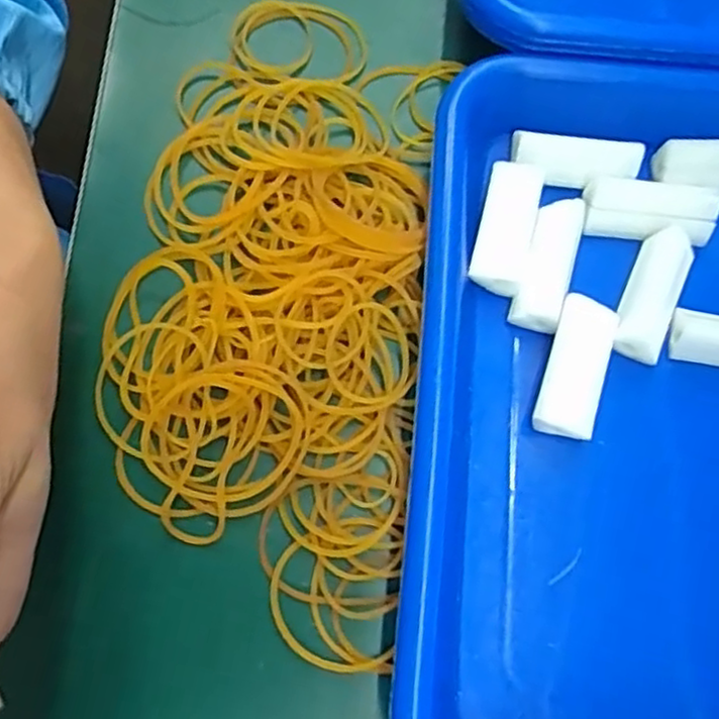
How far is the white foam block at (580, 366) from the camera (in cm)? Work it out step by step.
Edges: (591, 298), (560, 436)
Actual size ≈ 4.7 cm
Apparent size = sqrt((591 - 560)^2 + (436 - 298)^2) = 141 px
Focal length ≈ 700 px
Depth = focal length * actual size / apparent size = 700 * 4.7 / 141 = 23.3 cm
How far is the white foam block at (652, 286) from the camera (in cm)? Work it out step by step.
Edges: (675, 225), (628, 358)
Actual size ≈ 4.9 cm
Apparent size = sqrt((675 - 628)^2 + (358 - 225)^2) = 141 px
Depth = focal length * actual size / apparent size = 700 * 4.9 / 141 = 24.3 cm
